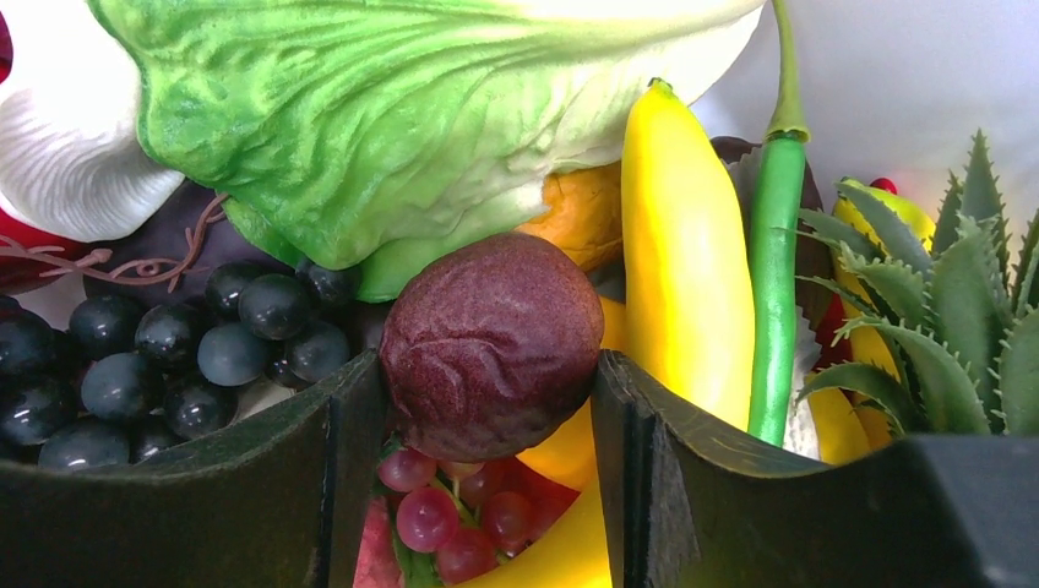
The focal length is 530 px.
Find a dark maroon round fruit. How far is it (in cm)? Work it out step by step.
Pixel: (491, 336)
Opposite edges: (385, 373), (603, 321)
Span in pixels = sqrt((603 - 385)^2 + (373 - 321)^2) = 224 px
Real span ≈ 5.5 cm
Distance = focal length * real span / span in pixels = 530 * 5.5 / 224 = 13.0 cm
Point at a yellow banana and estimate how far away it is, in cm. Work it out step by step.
Pixel: (690, 300)
Opposite edges: (623, 258), (746, 252)
Span in pixels = sqrt((746 - 623)^2 + (258 - 252)^2) = 123 px
Real span ≈ 3.0 cm
Distance = focal length * real span / span in pixels = 530 * 3.0 / 123 = 12.9 cm
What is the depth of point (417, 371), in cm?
12.4
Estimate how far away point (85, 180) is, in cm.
13.4
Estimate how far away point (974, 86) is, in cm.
13.4
